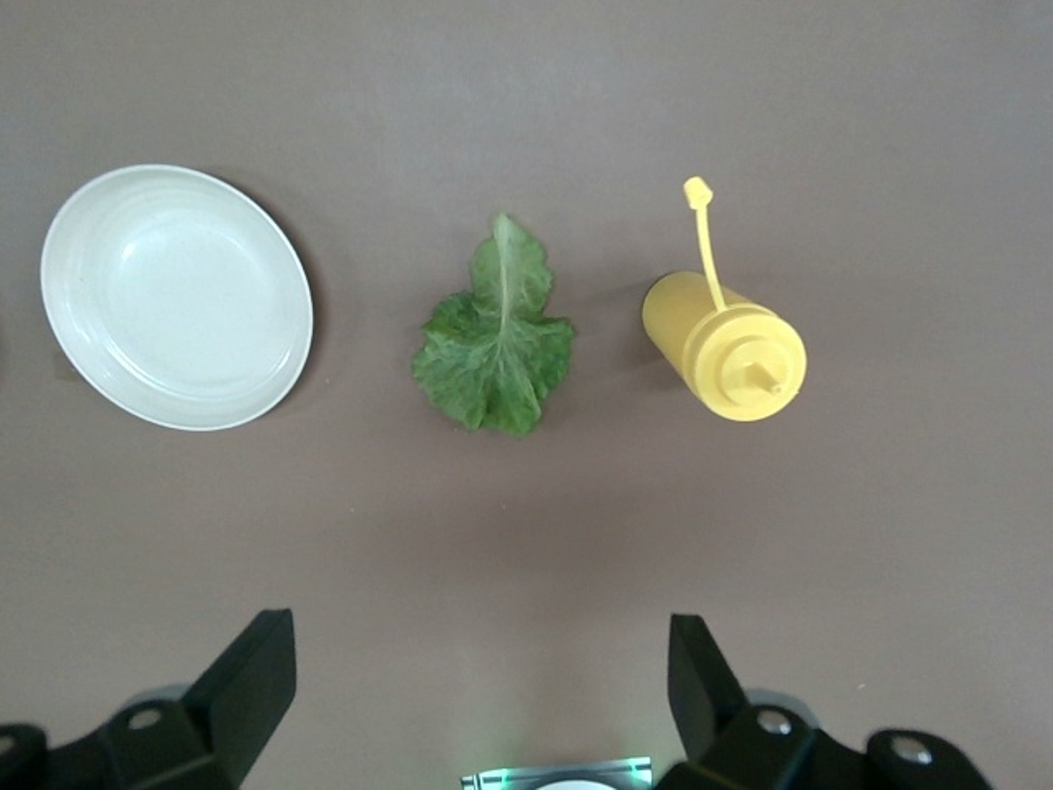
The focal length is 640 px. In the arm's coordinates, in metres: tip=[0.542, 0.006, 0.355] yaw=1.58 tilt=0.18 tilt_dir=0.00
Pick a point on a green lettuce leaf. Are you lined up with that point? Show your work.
Green lettuce leaf: at (491, 361)
Where the gripper would land: (511, 345)
Offset right in the picture: about -0.016 m
Offset up in the picture: about -0.012 m
Picture right, in the arm's axes = (cos(yaw), sin(yaw)) = (cos(1.58), sin(1.58)) = (-0.009, 1.000)
Picture up, in the arm's axes = (-sin(yaw), cos(yaw)) = (-1.000, -0.009)
Move = offset right * picture right + offset up * picture up = -0.016 * (-0.009, 1.000) + (-0.012) * (-1.000, -0.009) = (0.012, -0.016) m
Target = tip + move = (0.542, 0.006) + (0.012, -0.016) = (0.554, -0.010) m
Distance to move = sqrt(0.012^2 + (-0.016)^2) = 0.02000 m
Lined up (within 0.02 m)? 0.02000 >= 0.02, so no
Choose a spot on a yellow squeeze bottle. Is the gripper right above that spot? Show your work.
Yellow squeeze bottle: at (741, 357)
Where the gripper would land: (511, 345)
Offset right in the picture: about 0.124 m
Offset up in the picture: about 0.026 m
Picture right, in the arm's axes = (cos(yaw), sin(yaw)) = (cos(1.58), sin(1.58)) = (-0.009, 1.000)
Picture up, in the arm's axes = (-sin(yaw), cos(yaw)) = (-1.000, -0.009)
Move = offset right * picture right + offset up * picture up = 0.124 * (-0.009, 1.000) + 0.026 * (-1.000, -0.009) = (-0.027, 0.124) m
Target = tip + move = (0.542, 0.006) + (-0.027, 0.124) = (0.515, 0.130) m
Distance to move = sqrt((-0.027)^2 + 0.124^2) = 0.127 m
Lined up (within 0.02 m)? 0.127 >= 0.02, so no
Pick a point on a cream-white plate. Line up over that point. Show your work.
Cream-white plate: at (176, 295)
Where the gripper would land: (511, 345)
Offset right in the picture: about -0.259 m
Offset up in the picture: about 0.041 m
Picture right, in the arm's axes = (cos(yaw), sin(yaw)) = (cos(1.58), sin(1.58)) = (-0.009, 1.000)
Picture up, in the arm's axes = (-sin(yaw), cos(yaw)) = (-1.000, -0.009)
Move = offset right * picture right + offset up * picture up = -0.259 * (-0.009, 1.000) + 0.041 * (-1.000, -0.009) = (-0.039, -0.259) m
Target = tip + move = (0.542, 0.006) + (-0.039, -0.259) = (0.503, -0.253) m
Distance to move = sqrt((-0.039)^2 + (-0.259)^2) = 0.262 m
Lined up to begin with (within 0.02 m)? 0.262 >= 0.02, so no
